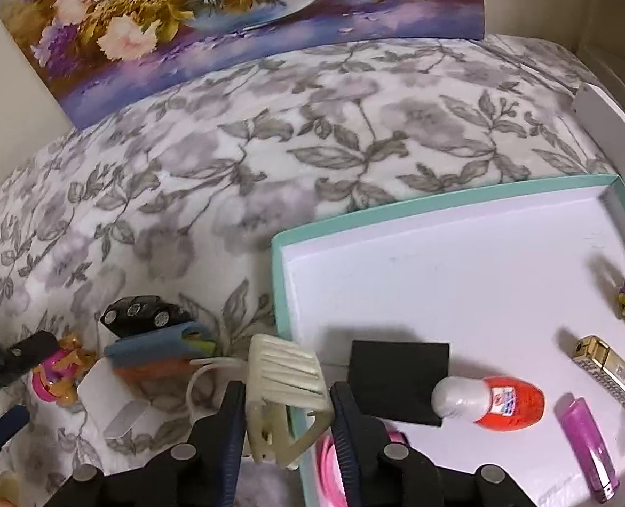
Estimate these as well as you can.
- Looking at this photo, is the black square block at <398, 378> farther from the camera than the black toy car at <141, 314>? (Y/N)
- N
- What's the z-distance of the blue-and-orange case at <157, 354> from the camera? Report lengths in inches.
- The camera is 6.5in from the blue-and-orange case at <157, 354>.
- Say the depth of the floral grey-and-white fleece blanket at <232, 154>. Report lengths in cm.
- It's 27.5cm away.
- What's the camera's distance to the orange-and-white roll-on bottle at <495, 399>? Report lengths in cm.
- Estimated at 12.2cm.
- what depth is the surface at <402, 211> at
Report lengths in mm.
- The depth is 197mm.
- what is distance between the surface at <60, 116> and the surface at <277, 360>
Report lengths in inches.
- approx 22.9in
